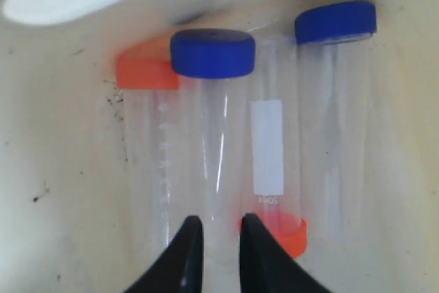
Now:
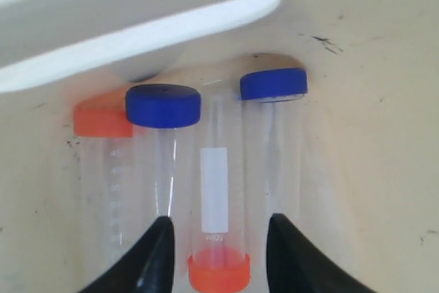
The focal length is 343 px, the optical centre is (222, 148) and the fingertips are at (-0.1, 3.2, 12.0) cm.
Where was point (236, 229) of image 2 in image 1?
[292, 191]
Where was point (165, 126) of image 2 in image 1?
[215, 76]
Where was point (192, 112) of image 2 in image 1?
[245, 60]
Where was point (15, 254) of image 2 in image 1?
[64, 217]
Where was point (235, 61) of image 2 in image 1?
out of view
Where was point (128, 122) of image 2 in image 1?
[174, 73]
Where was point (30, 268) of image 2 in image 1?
[80, 231]
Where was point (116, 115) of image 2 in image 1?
[161, 65]
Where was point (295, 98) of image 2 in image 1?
[361, 38]
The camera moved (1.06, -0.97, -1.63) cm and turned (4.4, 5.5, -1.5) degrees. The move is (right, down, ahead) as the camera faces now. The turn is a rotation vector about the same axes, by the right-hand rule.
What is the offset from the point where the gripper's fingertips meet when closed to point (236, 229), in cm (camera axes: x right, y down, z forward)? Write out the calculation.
Same point in image 1: (292, 191)
Lens distortion: small
With the camera's turn undone = (292, 191) rotated by (-4.4, -5.5, 1.5) degrees = (257, 219)
Disparity in x = 257 − 236 = 21 px
Pixels from centre = 257 − 222 = 35 px
Depth = (focal length × move right − pixels from centre × move ahead) ÷ disparity = (343 × 1.06 − 35 × (-1.63)) ÷ 21 = (363.58 − (-57.05)) ÷ 21 = 420.63 ÷ 21 = 20.0 cm
Right of the camera = (x − centre x) × depth ÷ focal length = (236 − 222) × 20.0 ÷ 343 = 0.8 cm
Down from the camera = (y − centre y) × depth ÷ focal length = (229 − 148) × 20.0 ÷ 343 = 4.7 cm
Offset = (right, down, depth) − fingertips = (0.8, 4.7, 20.0) − (-0.1, 3.2, 12.0) = (0.9, 1.5, 8.0) cm
Would the fingertips close on that exact spot? no
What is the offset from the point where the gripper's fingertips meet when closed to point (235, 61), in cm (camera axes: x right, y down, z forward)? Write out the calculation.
Same point in image 1: out of view, so can't triangulate
Depth ≈ 17.6 cm
Right of the camera = (x − centre x) × depth ÷ focal length = (235 − 222) × 17.6 ÷ 343 = 0.7 cm
Down from the camera = (y − centre y) × depth ÷ focal length = (61 − 148) × 17.6 ÷ 343 = -4.5 cm
Offset = (right, down, depth) − fingertips = (0.7, -4.5, 17.6) − (-0.1, 3.2, 12.0) = (0.8, -7.7, 5.6) cm
Would the fingertips close on that exact spot? no
